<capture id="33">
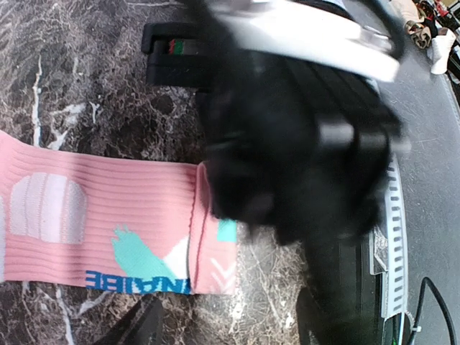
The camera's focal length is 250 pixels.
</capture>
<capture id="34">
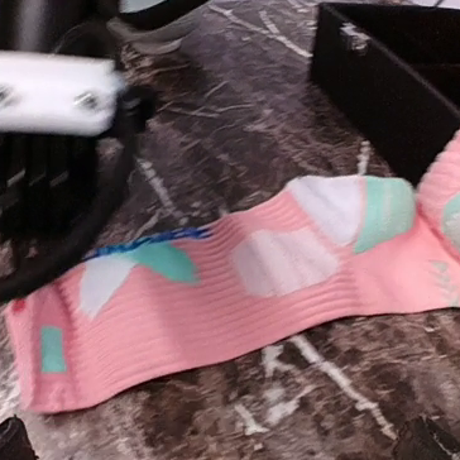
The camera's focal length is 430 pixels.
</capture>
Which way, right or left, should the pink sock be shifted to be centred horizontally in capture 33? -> right
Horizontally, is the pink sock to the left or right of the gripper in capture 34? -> right
